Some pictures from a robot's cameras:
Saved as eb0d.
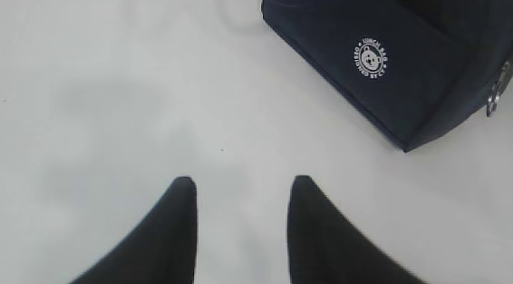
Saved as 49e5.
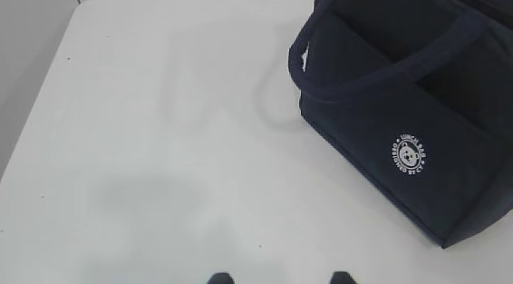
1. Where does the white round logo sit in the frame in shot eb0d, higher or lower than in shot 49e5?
higher
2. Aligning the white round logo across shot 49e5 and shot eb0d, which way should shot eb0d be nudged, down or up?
down
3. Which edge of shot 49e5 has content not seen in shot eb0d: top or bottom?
top
